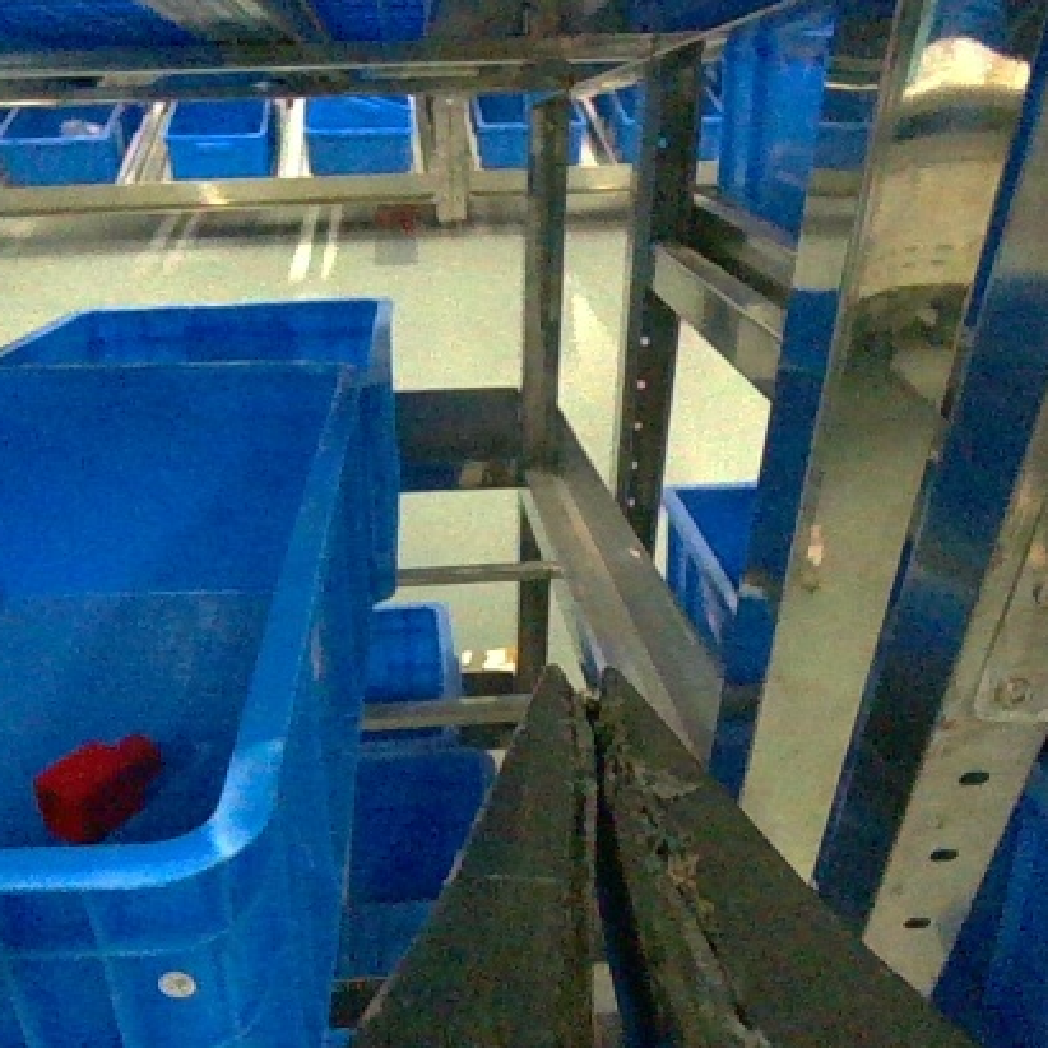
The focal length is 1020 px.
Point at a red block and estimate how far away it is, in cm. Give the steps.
Position in the image: (90, 791)
Edge pixels: (77, 747), (125, 820)
Size in the image = sqrt((125 - 77)^2 + (820 - 747)^2) = 87 px
True size: about 4.3 cm
Depth = focal length * true size / size in the image = 1020 * 4.3 / 87 = 50.4 cm
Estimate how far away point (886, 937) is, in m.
0.491
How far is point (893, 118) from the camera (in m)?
0.254
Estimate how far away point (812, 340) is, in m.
0.302
